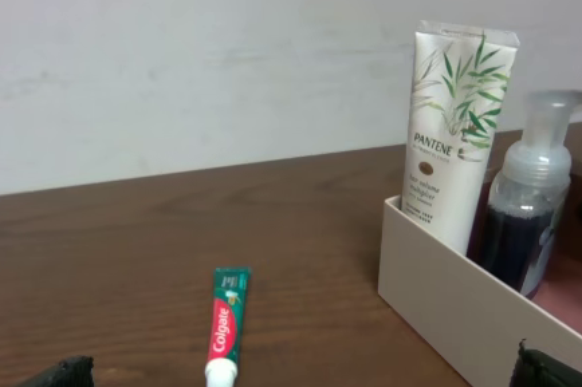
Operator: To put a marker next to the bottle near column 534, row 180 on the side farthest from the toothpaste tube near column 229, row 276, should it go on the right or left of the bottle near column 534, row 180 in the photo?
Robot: right
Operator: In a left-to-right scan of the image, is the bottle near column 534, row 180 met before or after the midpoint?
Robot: after
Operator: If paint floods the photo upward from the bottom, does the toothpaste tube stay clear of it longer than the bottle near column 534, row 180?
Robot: no
